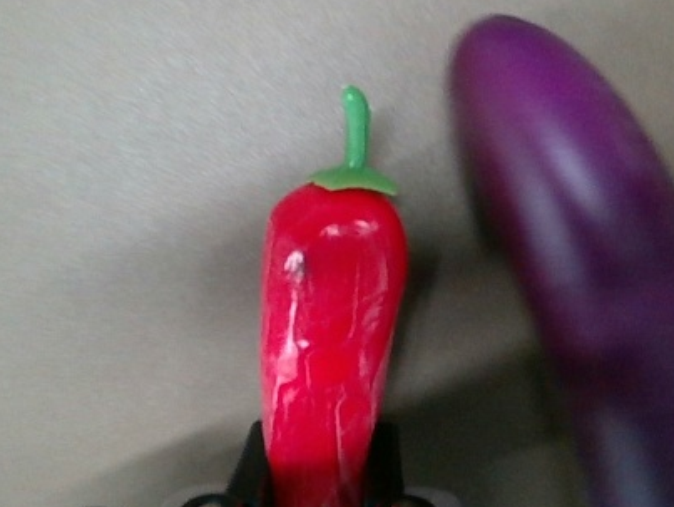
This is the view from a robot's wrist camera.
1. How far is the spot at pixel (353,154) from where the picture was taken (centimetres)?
15.3 cm
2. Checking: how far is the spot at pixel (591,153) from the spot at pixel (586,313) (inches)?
1.2 in
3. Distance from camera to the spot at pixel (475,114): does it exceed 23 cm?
no
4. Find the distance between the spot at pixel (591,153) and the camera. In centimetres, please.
11.9 cm
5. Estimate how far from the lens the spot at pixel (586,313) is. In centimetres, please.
12.2 cm
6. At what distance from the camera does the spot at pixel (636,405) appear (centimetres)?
12.4 cm
